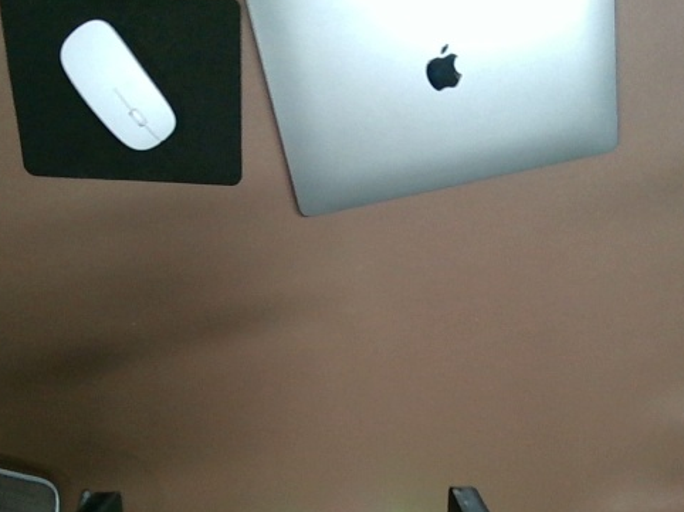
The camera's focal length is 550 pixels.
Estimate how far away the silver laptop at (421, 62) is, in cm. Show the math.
True size ≈ 30.1 cm
Endpoints: (271, 95), (614, 21)
Apparent size = √((614 - 271)² + (95 - 21)²) = 351 px
Distance from the camera = focal length × true size / apparent size = 550 × 30.1 / 351 = 47.2 cm
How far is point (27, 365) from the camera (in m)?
0.598
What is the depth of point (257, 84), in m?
0.490
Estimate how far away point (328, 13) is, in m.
0.463
